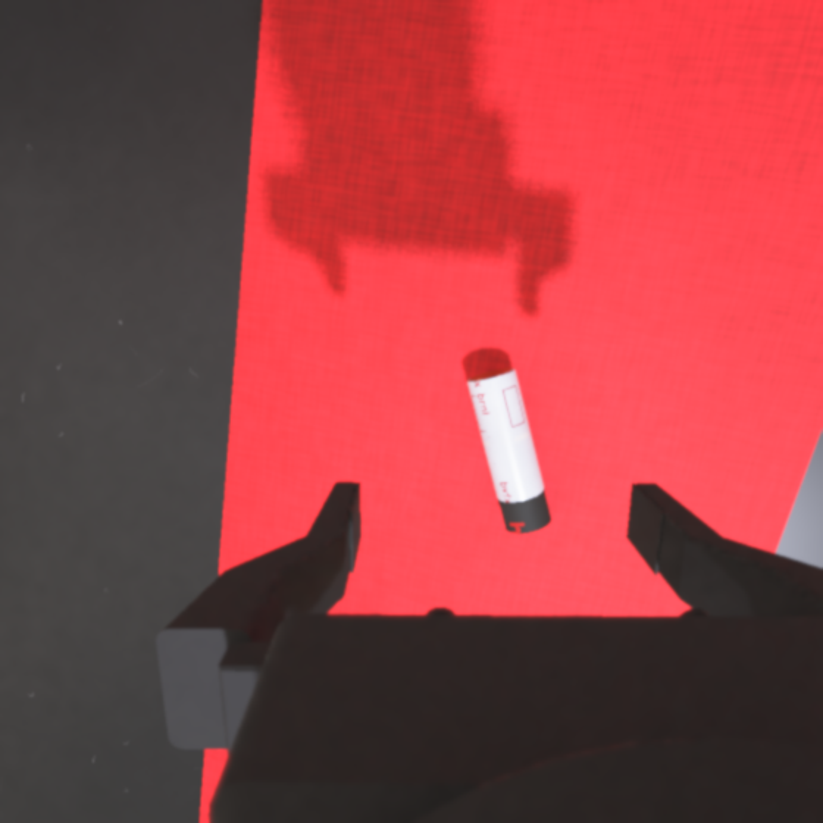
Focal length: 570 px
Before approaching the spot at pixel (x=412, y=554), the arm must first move 0.023 meters left and 0.078 meters down.
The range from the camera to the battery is 0.241 meters.
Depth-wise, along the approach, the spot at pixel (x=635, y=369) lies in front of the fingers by 0.101 meters.
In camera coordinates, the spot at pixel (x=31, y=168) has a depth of 0.284 meters.
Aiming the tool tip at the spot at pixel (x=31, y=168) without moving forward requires 0.212 meters left and 0.108 meters up.
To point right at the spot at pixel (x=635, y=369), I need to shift 0.072 meters right and 0.019 meters up.
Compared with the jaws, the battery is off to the right.
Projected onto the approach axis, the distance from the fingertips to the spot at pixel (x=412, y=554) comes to 0.120 meters.
